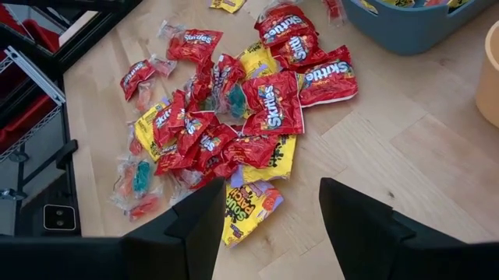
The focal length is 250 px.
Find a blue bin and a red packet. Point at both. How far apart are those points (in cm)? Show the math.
Blue bin: pixel (406, 29), depth ≈ 23.7 cm
Red packet: pixel (270, 90), depth ≈ 31.0 cm
Gap across the image ≈ 13.0 cm
Depth gap = 31.0 − 23.7 = 7.3 cm
Straight-line distance = √(gap across the image² + depth gap²) = √(13.0² + 7.3²) = 14.9 cm
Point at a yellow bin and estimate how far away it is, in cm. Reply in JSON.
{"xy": [484, 93], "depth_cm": 20.5}
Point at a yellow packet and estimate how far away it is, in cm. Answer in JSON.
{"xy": [253, 199], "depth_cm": 27.6}
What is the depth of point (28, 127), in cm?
156.6
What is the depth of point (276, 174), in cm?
27.0
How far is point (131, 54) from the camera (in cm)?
52.6
